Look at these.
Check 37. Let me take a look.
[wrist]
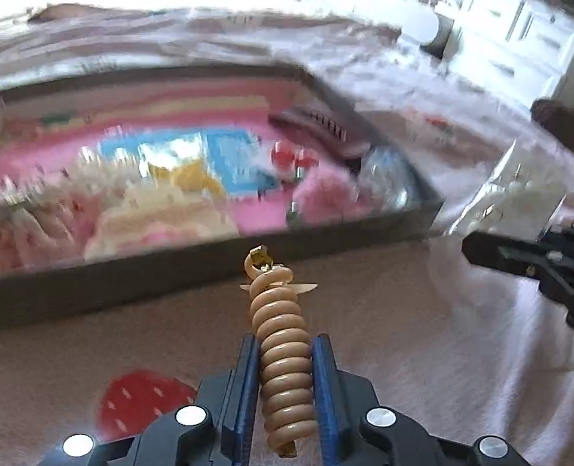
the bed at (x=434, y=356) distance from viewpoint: 17.0 cm
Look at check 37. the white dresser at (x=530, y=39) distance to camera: 98.5 cm
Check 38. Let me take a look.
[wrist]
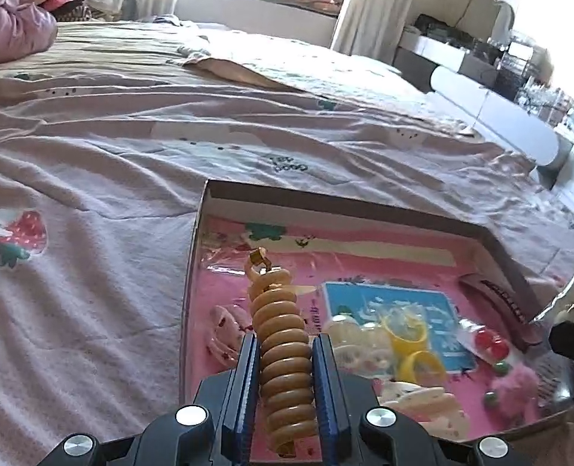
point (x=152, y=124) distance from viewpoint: 44.1 cm
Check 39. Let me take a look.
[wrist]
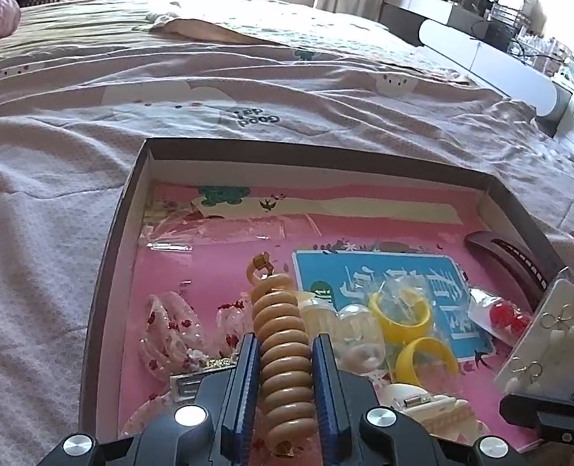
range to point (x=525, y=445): 14.2 cm
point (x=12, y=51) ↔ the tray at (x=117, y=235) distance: 76.6 cm
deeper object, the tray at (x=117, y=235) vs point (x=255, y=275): the tray at (x=117, y=235)
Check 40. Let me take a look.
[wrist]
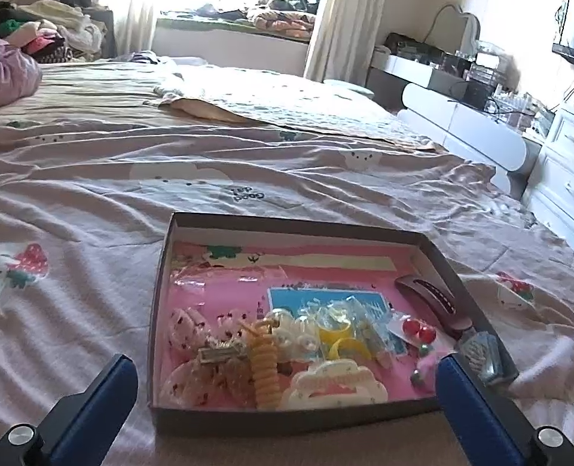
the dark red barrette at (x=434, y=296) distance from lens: 36.2 cm
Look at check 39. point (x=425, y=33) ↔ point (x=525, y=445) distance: 235.7 cm
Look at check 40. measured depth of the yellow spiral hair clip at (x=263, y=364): 24.3 cm
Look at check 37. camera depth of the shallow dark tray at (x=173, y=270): 15.8 cm
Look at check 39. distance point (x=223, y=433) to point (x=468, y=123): 57.4 cm
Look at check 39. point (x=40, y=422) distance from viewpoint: 11.8 cm
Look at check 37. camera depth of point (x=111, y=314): 15.5 cm
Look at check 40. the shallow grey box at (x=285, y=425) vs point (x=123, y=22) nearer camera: the shallow grey box at (x=285, y=425)
